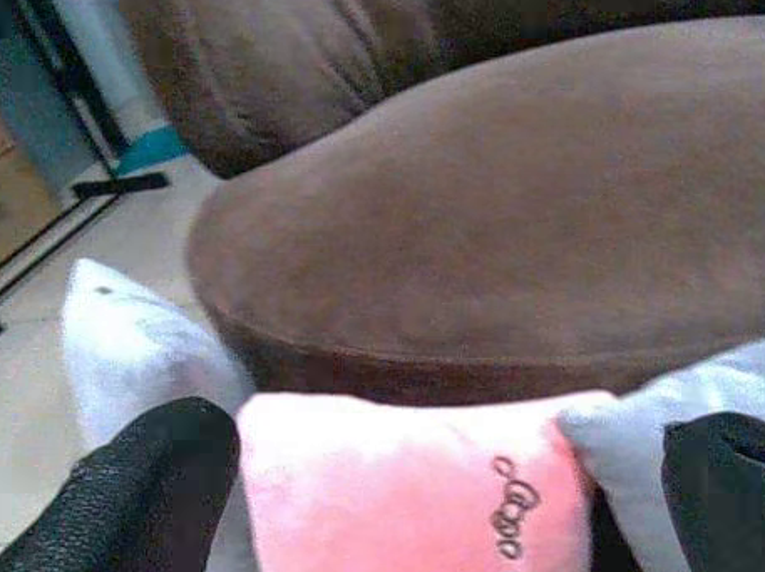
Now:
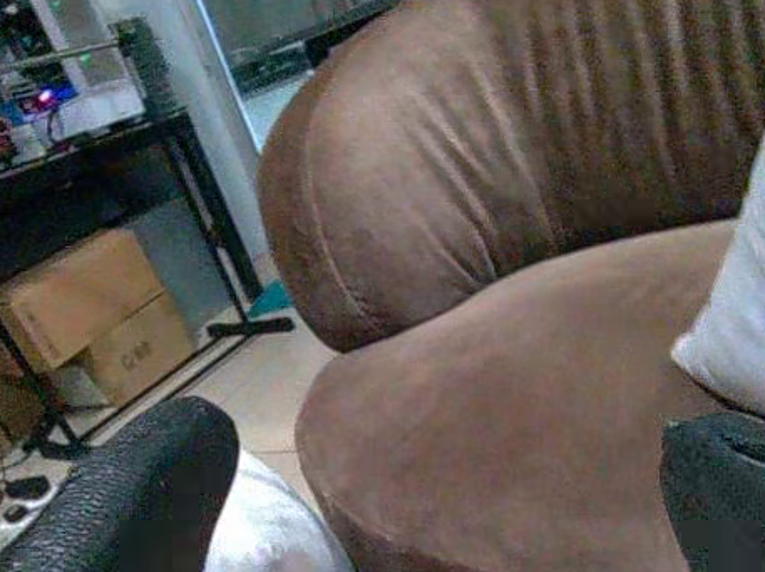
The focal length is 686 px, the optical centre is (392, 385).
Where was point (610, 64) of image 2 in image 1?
out of view
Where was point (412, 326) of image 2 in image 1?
[300, 147]
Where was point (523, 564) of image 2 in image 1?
[421, 346]
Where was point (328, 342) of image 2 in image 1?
[212, 166]
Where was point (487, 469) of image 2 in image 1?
[384, 263]
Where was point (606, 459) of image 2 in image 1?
[497, 242]
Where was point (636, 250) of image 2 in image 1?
[522, 62]
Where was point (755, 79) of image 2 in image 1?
out of view
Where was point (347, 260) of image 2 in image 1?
[225, 71]
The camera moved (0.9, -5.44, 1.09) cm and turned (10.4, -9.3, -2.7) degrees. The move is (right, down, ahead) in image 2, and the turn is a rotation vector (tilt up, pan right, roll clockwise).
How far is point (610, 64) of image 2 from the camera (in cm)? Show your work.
Same point in image 1: out of view, so can't triangulate
Depth ≈ 73.8 cm
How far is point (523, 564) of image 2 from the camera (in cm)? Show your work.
Same point in image 1: (421, 346)
Lens distortion: small
Without the rotation = (421, 346) rotated by (-10.4, 9.3, 2.7) degrees = (534, 476)
Shift in y = 476 - 564 = -88 px
Pixels from centre = 476 - 385 = 91 px
Depth = (focal length * move down - pixels from centre * move ahead) / shift = (686 * (-5.44) - 91 * 1.09) / (-88) = (-3731.84 - 99.19) / (-88) = -3831.03 / (-88) = 43.5 cm
